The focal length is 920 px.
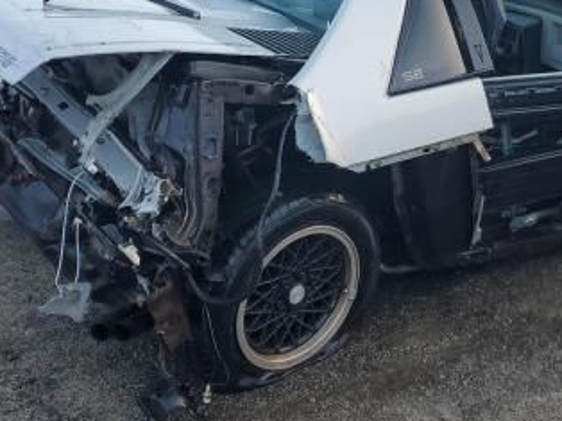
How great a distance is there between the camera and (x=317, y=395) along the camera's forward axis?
10.8 ft

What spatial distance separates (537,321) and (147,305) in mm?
1622

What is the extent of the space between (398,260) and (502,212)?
1.52 feet

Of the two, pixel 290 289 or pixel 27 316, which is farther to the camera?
pixel 27 316

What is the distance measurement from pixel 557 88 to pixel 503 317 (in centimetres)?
95

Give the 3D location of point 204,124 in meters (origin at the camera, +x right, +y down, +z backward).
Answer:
(-0.24, -0.28, -2.96)

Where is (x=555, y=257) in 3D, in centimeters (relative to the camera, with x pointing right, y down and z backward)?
(127, 22, -417)

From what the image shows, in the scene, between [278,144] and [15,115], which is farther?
[15,115]

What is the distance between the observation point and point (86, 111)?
3.43 m

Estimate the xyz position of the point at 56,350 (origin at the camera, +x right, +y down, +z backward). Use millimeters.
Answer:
(-839, 520, -3637)

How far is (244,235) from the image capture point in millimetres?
3078

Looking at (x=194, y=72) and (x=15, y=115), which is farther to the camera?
(x=15, y=115)

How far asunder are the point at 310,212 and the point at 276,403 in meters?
0.68

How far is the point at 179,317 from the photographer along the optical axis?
302 centimetres

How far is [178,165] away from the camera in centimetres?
305

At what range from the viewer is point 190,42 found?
2.92 meters

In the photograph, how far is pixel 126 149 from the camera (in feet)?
10.4

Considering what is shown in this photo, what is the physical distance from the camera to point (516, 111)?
3.38m

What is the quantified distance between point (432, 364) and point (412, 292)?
1.76 ft

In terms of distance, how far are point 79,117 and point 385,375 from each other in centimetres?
146

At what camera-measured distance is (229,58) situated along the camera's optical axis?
307 centimetres
